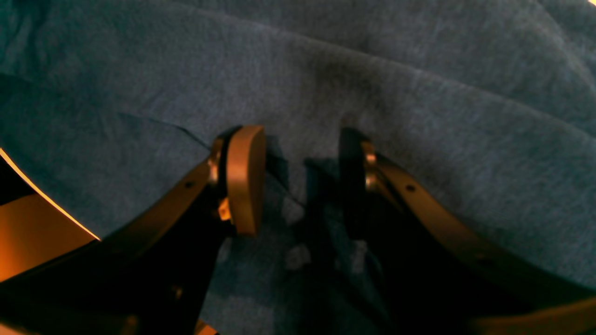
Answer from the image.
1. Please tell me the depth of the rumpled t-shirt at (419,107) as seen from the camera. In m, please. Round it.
0.11
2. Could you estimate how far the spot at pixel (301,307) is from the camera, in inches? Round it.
6
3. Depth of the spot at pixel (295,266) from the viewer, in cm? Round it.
14
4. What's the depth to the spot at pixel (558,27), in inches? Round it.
4
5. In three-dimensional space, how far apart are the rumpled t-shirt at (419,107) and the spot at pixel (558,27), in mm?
56
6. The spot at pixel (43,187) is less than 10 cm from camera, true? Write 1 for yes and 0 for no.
0
